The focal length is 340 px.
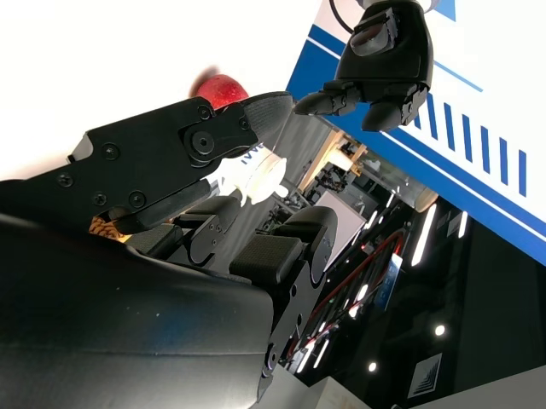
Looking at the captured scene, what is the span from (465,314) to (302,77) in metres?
2.807

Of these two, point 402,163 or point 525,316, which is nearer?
point 402,163

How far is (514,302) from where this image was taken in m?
2.646

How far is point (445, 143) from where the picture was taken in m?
1.055

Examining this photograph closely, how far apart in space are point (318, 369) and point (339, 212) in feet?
11.472

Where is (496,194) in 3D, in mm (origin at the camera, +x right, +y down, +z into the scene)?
(697, -38, 1047)

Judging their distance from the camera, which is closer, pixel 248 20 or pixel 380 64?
pixel 380 64

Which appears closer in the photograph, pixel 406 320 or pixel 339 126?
pixel 339 126

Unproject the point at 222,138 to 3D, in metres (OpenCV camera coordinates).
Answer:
(-0.013, -0.017, 0.085)

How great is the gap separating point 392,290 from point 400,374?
56.67 inches

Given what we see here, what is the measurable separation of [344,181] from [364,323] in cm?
241.2

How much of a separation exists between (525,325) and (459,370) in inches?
23.09

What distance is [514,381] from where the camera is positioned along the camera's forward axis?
6.345 ft

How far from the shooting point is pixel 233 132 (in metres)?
0.088

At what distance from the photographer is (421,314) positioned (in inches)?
139.90

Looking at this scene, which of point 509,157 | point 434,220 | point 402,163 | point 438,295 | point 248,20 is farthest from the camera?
point 434,220

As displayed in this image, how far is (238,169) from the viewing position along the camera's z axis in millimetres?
524

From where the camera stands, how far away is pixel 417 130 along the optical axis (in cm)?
108.4

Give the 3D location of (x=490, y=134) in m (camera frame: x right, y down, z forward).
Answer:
(0.626, -0.211, 0.967)

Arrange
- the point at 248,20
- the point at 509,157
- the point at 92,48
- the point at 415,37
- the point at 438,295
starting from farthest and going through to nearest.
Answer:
the point at 438,295, the point at 509,157, the point at 248,20, the point at 415,37, the point at 92,48

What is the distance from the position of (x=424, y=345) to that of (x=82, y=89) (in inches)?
139.52

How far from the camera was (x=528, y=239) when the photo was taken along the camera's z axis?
41.62 inches

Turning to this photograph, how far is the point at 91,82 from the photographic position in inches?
9.91
